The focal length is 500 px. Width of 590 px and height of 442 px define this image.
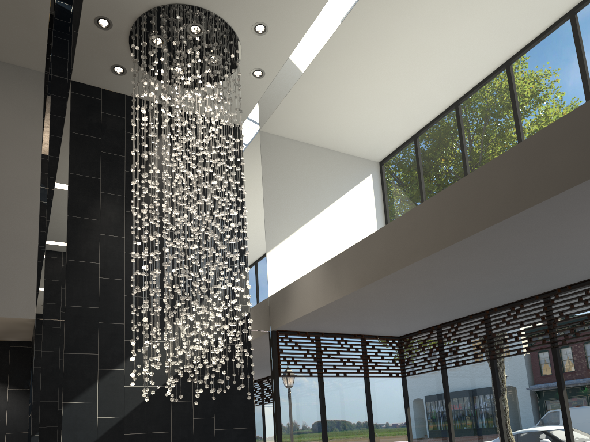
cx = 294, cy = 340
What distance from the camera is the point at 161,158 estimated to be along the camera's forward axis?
6687mm

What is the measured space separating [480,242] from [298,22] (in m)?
3.54

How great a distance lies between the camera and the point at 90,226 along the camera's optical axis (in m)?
6.05

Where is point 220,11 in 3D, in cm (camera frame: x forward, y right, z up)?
(543, -82, 359)

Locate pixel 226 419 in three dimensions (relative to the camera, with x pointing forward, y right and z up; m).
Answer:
(6.41, -0.88, -1.02)

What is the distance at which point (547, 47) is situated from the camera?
5966 millimetres

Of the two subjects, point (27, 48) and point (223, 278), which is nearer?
point (223, 278)

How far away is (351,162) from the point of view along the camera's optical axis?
8365mm

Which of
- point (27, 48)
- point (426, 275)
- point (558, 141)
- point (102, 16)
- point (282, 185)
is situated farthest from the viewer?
point (282, 185)

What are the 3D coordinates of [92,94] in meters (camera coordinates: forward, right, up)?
(6.39, -2.61, 3.17)

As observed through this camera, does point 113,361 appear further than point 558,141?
Yes

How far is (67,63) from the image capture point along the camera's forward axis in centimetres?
602

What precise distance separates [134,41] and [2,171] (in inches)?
84.2

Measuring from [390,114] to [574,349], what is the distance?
4.28 metres

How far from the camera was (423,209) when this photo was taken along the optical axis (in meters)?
4.40

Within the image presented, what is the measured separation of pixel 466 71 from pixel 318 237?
9.76 feet

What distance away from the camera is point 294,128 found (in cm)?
756

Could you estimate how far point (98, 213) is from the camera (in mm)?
6130

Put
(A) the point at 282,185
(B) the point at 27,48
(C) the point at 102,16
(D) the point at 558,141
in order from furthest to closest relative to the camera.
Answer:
(A) the point at 282,185, (B) the point at 27,48, (C) the point at 102,16, (D) the point at 558,141

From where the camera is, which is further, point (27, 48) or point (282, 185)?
point (282, 185)

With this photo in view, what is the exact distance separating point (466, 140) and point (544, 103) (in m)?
1.18

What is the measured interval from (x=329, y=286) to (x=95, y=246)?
114 inches

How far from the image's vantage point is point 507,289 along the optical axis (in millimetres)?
5551
